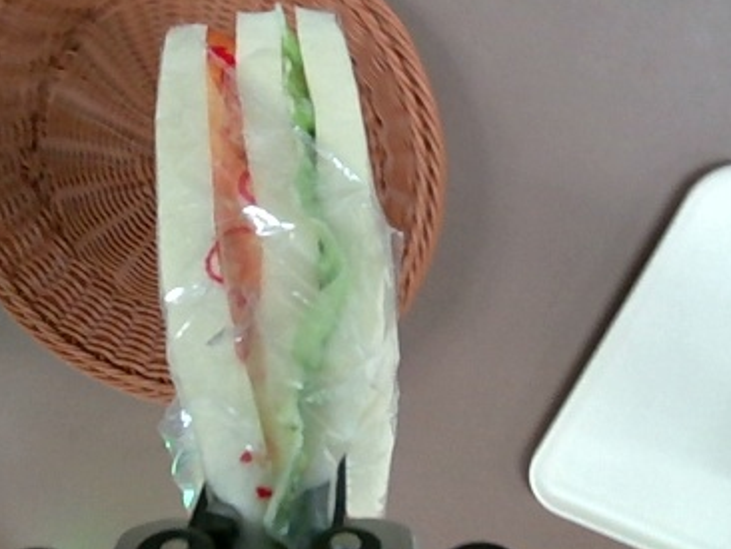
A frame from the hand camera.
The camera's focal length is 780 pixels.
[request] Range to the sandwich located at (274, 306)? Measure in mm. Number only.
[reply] 140
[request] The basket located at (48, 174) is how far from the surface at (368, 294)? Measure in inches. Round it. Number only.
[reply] 16
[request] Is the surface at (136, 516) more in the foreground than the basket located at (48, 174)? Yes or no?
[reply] no
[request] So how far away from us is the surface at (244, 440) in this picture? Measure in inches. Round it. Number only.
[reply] 5
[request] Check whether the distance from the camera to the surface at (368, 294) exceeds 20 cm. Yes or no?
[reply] no
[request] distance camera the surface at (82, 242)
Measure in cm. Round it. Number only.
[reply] 50
